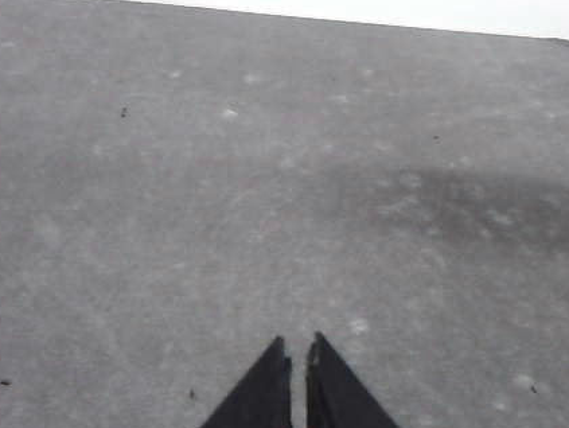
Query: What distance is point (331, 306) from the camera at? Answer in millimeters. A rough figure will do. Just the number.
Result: 304
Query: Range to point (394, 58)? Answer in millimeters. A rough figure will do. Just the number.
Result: 628
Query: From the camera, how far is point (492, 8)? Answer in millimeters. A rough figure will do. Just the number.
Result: 720
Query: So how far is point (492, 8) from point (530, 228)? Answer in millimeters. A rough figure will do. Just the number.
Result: 430
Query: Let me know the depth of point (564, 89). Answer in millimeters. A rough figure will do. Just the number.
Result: 599
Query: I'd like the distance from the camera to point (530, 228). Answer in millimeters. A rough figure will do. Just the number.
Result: 384
